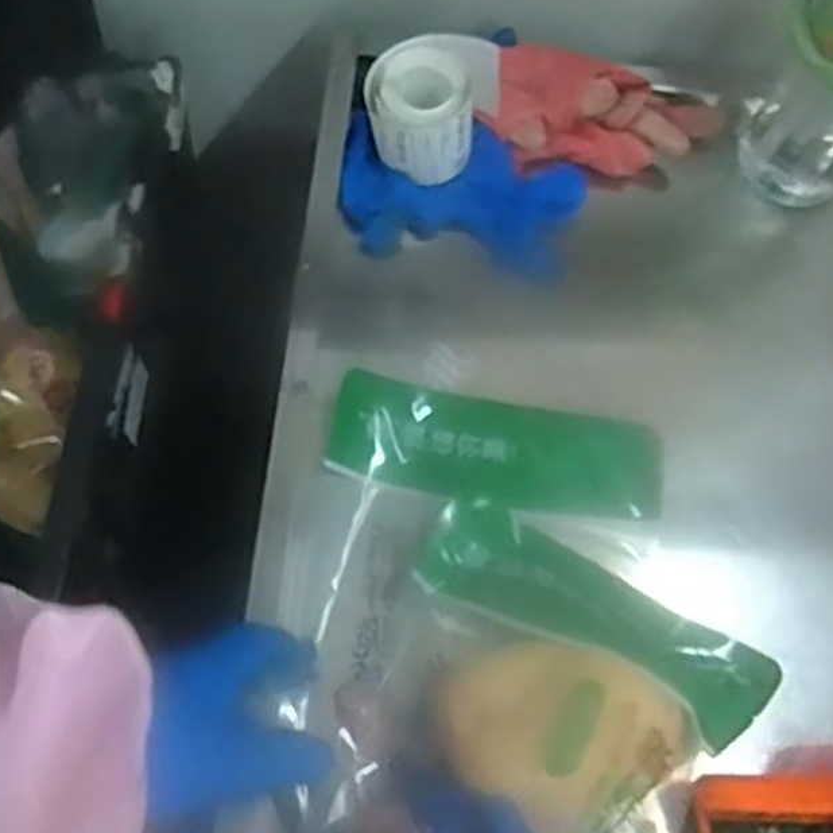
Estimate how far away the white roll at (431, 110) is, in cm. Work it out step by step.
Edge pixels: (431, 33), (431, 186)
Actual span ≈ 10.0 cm
Span in pixels = 186 − 33 = 153 px
Focal length ≈ 1020 px
Depth = focal length × actual span / span in pixels = 1020 × 10.0 / 153 = 66.7 cm
